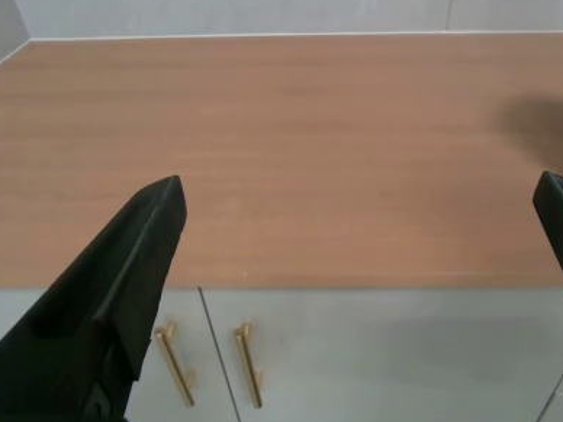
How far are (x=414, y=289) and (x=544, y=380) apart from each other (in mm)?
285

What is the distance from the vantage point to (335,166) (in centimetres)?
55.7

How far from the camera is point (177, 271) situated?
44.6cm

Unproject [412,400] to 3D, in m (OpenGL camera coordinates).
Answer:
(0.173, -0.249, -0.600)

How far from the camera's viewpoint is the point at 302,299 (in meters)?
0.438

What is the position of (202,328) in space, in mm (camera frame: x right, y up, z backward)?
(-79, -120, -490)

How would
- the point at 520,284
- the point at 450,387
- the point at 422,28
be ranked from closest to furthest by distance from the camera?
1. the point at 520,284
2. the point at 450,387
3. the point at 422,28

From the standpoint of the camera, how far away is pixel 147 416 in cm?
67.1

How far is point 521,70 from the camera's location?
73.2 cm

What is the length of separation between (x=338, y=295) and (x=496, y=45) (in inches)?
25.15

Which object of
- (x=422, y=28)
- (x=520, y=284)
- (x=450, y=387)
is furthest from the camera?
(x=422, y=28)

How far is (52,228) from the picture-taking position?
1.668 ft

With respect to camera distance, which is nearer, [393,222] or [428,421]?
[393,222]

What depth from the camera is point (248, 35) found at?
2.977 ft

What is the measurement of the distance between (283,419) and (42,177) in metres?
0.442

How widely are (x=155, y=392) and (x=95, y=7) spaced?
691 millimetres

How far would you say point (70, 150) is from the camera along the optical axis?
2.050ft

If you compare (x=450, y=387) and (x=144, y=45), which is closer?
(x=450, y=387)

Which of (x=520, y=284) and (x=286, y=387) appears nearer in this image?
(x=520, y=284)

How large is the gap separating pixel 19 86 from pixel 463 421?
84.7 centimetres

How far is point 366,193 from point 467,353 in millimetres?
213

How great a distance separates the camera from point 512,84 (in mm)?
694

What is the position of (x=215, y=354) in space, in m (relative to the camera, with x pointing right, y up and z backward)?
(-0.071, -0.158, -0.528)
